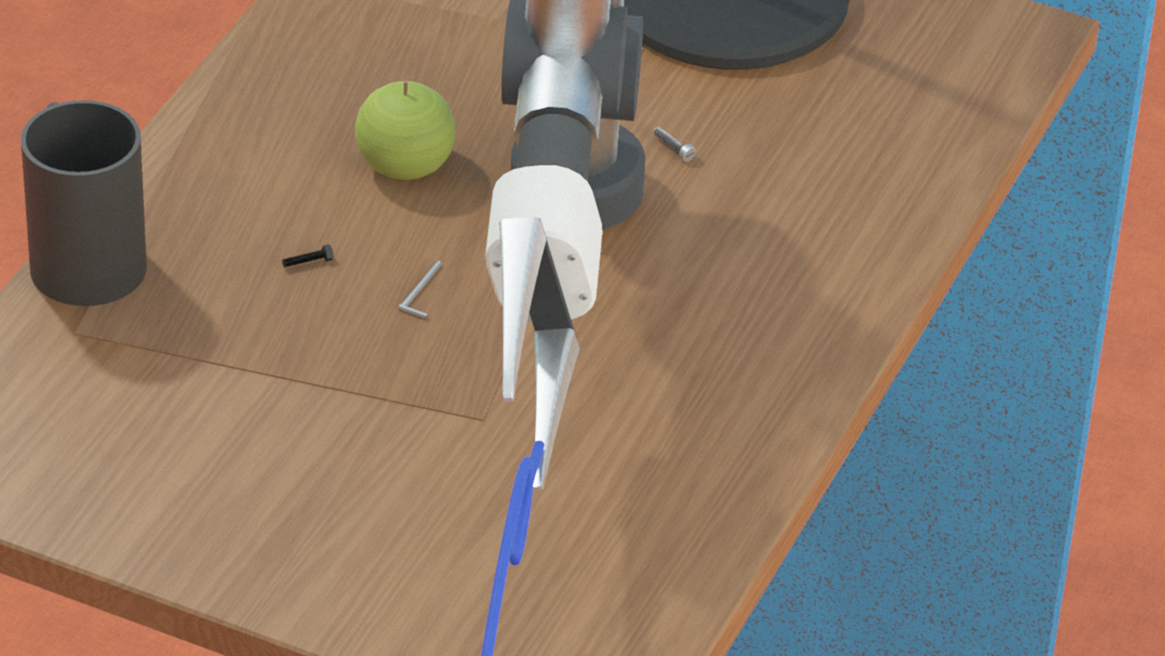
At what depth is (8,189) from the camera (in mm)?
4052

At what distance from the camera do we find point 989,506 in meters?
3.319

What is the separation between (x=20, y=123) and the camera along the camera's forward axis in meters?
4.129

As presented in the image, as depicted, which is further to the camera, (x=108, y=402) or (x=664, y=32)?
(x=664, y=32)

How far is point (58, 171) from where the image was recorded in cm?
253.4

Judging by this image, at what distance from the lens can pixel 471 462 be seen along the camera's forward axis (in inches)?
98.81

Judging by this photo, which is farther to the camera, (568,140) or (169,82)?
(169,82)

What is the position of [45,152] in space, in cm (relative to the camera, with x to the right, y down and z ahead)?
(-33.5, -10.9, 259.6)

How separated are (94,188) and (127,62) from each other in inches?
66.31

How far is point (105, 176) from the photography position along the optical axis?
2.538m

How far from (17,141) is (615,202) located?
1563mm

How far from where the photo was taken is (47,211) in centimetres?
255.7

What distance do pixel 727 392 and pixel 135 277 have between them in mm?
379

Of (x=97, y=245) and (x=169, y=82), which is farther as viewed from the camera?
(x=169, y=82)

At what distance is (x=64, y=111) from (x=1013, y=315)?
894 mm

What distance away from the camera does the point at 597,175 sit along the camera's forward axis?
2.660 metres

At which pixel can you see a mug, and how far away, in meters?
(84, 202), 2.547 meters

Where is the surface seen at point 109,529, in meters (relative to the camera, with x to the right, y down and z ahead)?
(-0.279, 0.118, 2.456)
